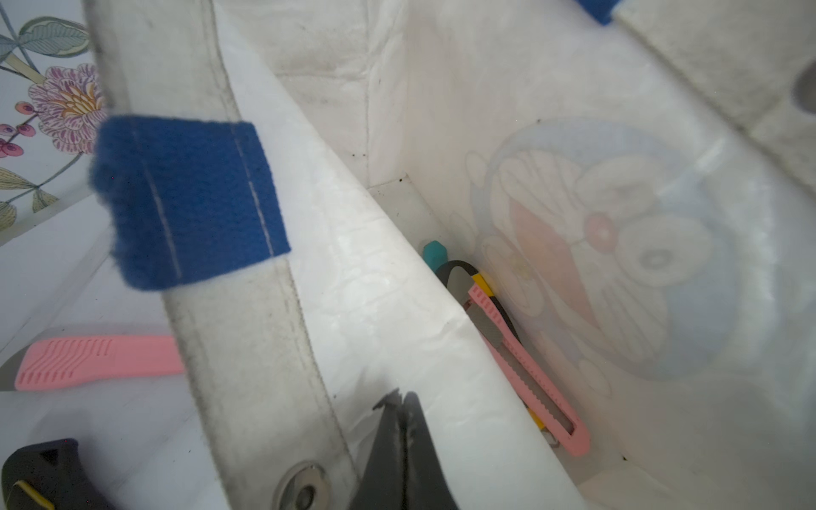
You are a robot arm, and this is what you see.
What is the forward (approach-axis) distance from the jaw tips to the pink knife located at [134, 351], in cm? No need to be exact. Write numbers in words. Ten centimetres
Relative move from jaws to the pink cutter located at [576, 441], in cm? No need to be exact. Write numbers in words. Right: fourteen centimetres; down: fifteen centimetres; forward: eight centimetres
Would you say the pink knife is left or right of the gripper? Left
